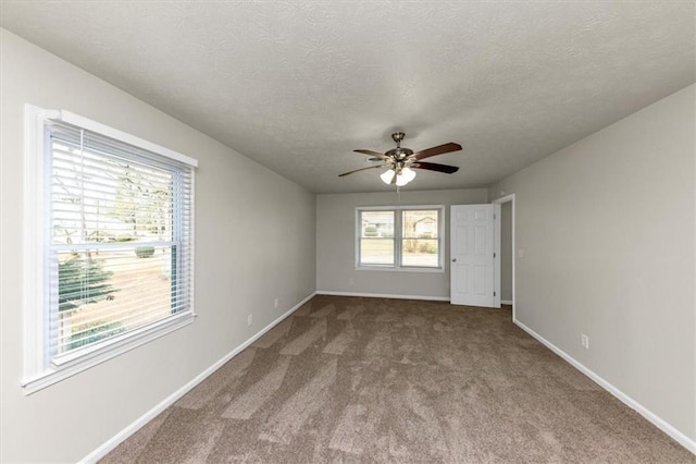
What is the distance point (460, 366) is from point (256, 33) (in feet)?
10.9

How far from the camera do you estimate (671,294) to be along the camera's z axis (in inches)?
75.2

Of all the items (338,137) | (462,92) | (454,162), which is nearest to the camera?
(462,92)

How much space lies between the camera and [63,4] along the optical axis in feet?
3.80

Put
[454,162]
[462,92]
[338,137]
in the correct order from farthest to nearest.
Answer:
1. [454,162]
2. [338,137]
3. [462,92]

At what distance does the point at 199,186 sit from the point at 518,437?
328 cm

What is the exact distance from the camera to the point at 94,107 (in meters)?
1.70

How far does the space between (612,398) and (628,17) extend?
2809 mm

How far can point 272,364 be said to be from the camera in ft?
9.50

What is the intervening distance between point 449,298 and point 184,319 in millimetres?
4847

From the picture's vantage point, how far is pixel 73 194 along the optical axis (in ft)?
5.17

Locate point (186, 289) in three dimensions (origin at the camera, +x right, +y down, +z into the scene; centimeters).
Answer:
(-147, 52, 244)

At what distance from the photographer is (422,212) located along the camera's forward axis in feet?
19.4

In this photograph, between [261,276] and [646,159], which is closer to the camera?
[646,159]

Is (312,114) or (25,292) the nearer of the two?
(25,292)

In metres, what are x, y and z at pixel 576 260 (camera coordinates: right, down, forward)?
(2.45, 0.31, 2.88)

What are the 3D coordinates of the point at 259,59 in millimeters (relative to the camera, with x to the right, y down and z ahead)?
(-496, -965, 1503)

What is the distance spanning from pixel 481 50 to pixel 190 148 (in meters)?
2.40

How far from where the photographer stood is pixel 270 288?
402 centimetres

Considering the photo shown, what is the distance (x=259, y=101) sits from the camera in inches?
78.5

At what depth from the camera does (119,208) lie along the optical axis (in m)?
1.86

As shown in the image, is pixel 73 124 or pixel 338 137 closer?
pixel 73 124

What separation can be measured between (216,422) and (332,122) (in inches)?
99.9
